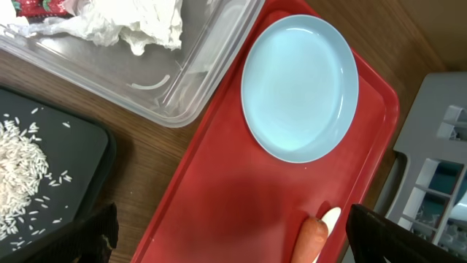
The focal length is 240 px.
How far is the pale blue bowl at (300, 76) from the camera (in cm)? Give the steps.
Physical span ≈ 18.8 cm
Edges: (299, 15), (299, 162)
Span in pixels = 162 - 15 = 147 px
Distance = focal length * physical span / span in pixels = 240 * 18.8 / 147 = 30.7 cm
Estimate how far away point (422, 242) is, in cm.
6.3
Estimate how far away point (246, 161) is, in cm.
30.2
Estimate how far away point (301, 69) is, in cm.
31.6
